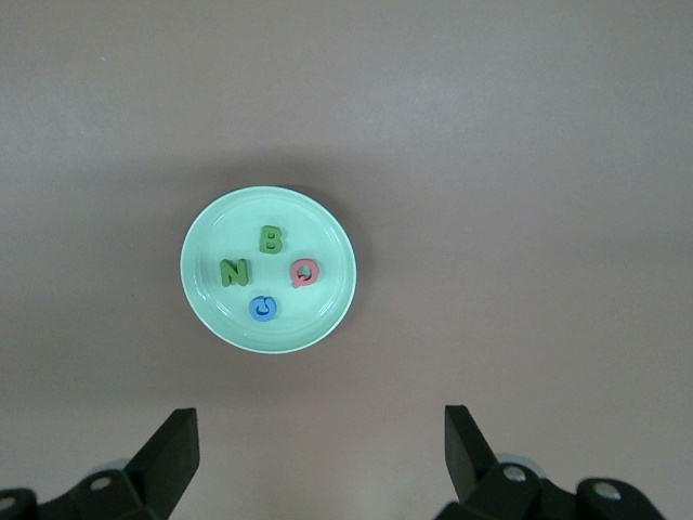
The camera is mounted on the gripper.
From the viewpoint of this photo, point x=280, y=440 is 22.4 inches away.
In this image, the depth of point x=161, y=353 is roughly 20.9 inches.
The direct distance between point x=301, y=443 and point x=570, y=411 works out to 14.2 inches.
